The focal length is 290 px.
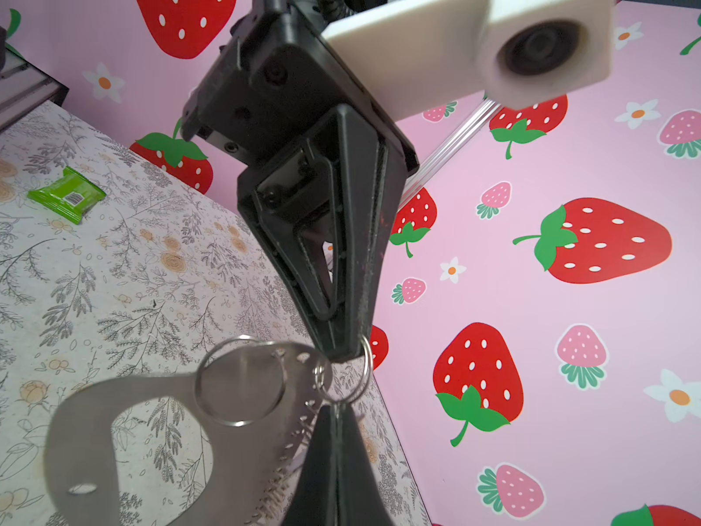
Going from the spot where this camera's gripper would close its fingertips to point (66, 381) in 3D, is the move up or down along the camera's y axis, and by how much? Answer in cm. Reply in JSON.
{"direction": "down", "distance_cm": 5.1}

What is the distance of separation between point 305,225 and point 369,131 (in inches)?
1.85

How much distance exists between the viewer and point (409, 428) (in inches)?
25.12

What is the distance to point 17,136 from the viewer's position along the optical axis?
36.9cm

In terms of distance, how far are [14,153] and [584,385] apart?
2.885 feet

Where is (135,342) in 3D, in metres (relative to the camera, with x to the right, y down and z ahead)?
(-0.243, 0.084, 0.322)

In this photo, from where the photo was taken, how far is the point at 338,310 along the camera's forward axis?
102 mm

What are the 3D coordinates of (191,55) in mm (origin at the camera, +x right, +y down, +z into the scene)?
(-305, -372, 541)

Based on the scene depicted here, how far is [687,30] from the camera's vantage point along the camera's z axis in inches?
23.99

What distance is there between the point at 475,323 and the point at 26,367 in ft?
2.22

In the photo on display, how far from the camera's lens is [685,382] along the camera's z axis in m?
0.44

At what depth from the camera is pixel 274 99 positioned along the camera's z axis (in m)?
0.10

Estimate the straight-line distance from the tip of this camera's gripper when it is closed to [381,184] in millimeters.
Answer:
81

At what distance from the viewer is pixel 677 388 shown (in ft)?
1.44

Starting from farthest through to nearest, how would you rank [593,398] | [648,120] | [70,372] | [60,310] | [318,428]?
1. [648,120]
2. [593,398]
3. [60,310]
4. [70,372]
5. [318,428]

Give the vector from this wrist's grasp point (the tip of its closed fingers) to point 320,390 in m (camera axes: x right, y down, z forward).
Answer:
(-0.006, -0.004, 0.014)

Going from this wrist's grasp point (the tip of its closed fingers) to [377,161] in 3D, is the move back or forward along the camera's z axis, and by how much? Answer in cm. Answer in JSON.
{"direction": "forward", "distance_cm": 2.2}

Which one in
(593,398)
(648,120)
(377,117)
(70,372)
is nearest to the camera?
(377,117)

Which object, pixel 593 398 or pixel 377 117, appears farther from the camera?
pixel 593 398

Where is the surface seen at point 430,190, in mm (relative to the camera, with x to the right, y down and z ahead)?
(231, -201, 868)

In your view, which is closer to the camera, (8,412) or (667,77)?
(8,412)

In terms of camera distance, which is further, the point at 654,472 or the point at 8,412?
the point at 654,472

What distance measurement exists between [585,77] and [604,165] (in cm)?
68.6

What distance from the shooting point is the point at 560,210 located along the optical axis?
0.63 m

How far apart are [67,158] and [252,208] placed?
0.48 meters

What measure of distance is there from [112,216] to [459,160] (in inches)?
31.84

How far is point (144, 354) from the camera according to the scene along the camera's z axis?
322 mm
